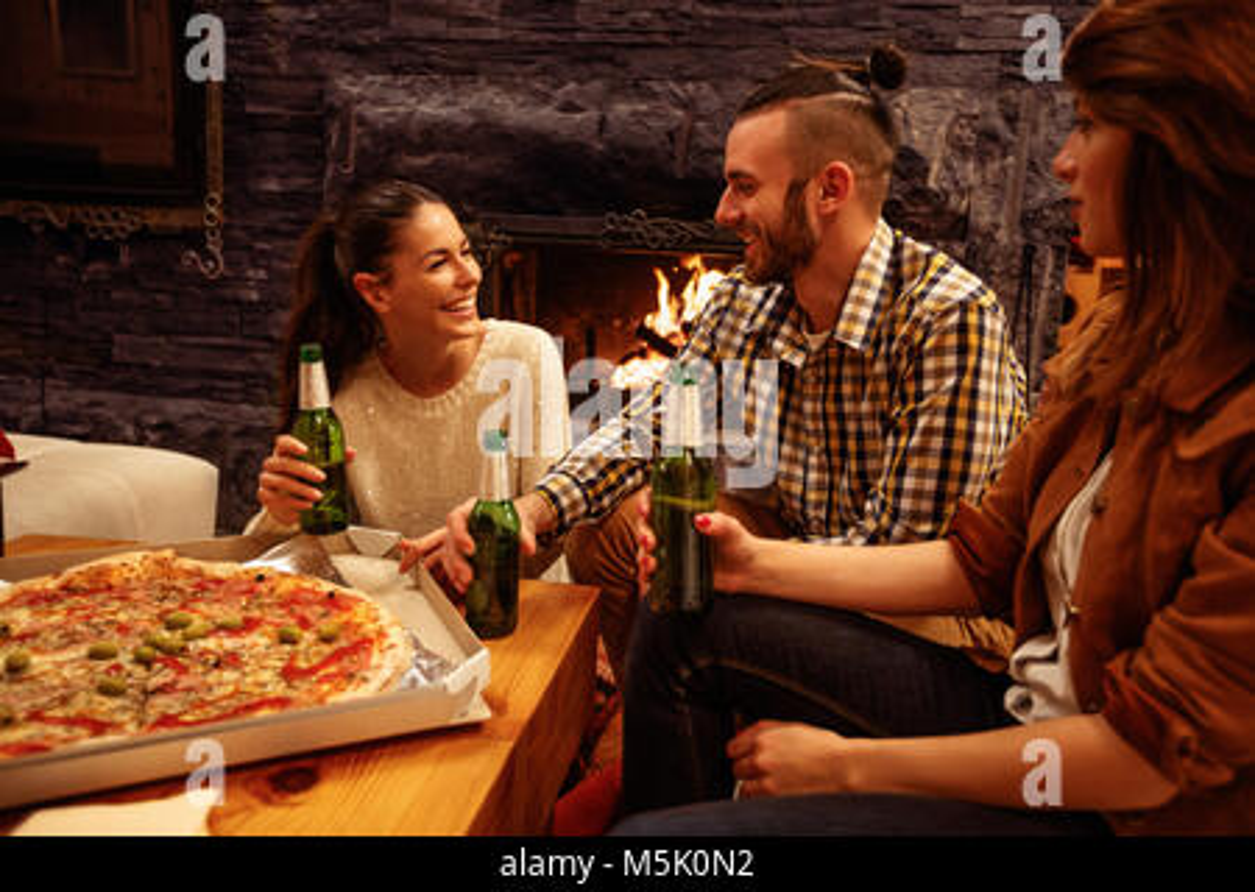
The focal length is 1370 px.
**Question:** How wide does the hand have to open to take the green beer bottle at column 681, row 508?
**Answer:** 0.06 m.

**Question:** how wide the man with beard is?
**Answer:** 0.40 m.

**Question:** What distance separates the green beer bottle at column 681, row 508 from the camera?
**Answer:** 1.35 m.

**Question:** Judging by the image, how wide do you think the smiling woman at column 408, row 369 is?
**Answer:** 0.37 m.

